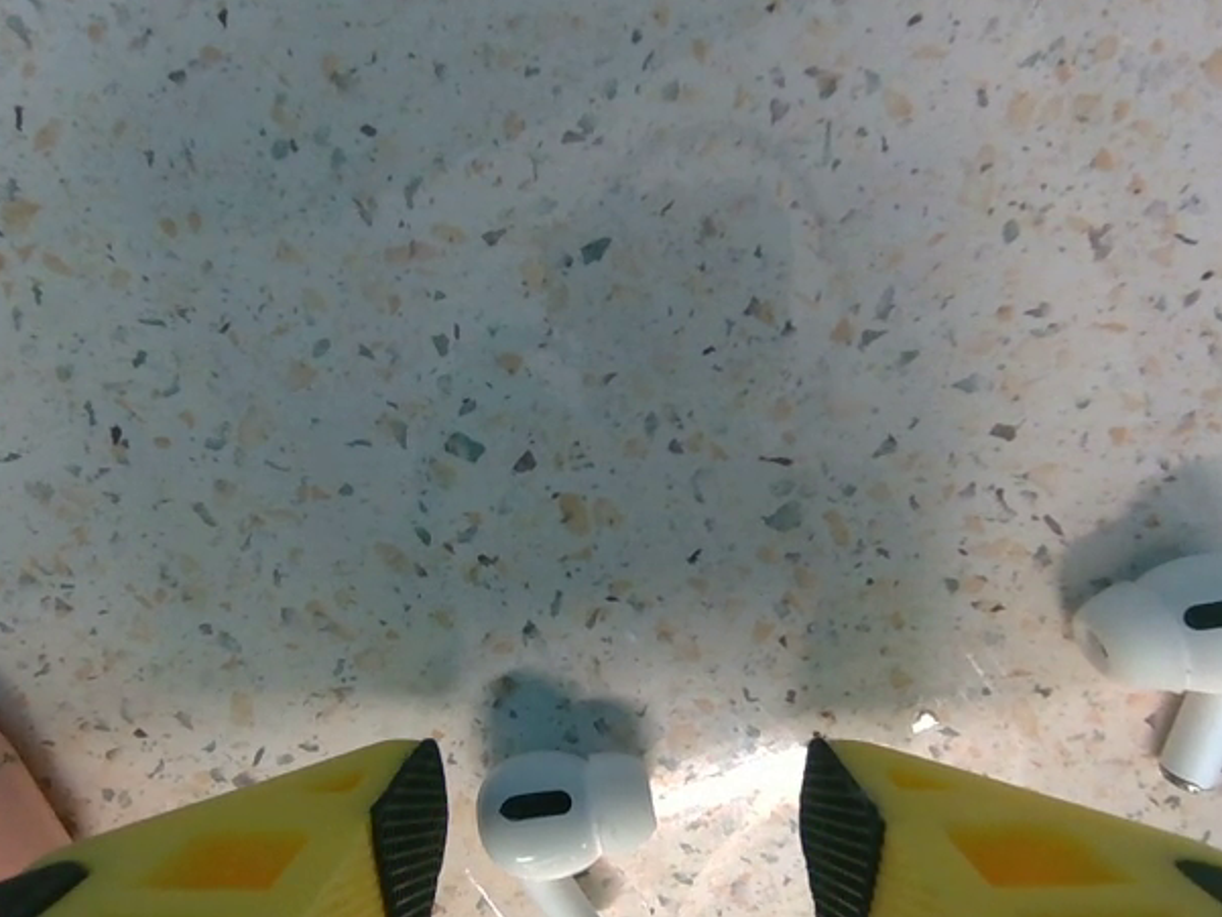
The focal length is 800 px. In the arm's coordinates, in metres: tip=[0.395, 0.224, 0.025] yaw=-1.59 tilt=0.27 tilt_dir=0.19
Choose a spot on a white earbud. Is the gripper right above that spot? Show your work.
White earbud: at (556, 812)
Where the gripper would land: (625, 750)
Error right in the image ≈ -0.008 m
Error up in the image ≈ -0.004 m
Image right, in the arm's axes = (cos(yaw), sin(yaw)) = (cos(-1.59), sin(-1.59)) = (-0.019, -1.000)
Image up, in the arm's axes = (-sin(yaw), cos(yaw)) = (1.000, -0.019)
Move = error right × image right + error up × image up = -0.008 × (-0.019, -1.000) + (-0.004) × (1.000, -0.019) = (-0.004, 0.008) m
Target = tip + move = (0.395, 0.224) + (-0.004, 0.008) = (0.391, 0.232) m
Length of the move = √((-0.004)² + 0.008²) = 0.009 m
Lined up (within 0.02 m)? 0.009 < 0.02, so yes
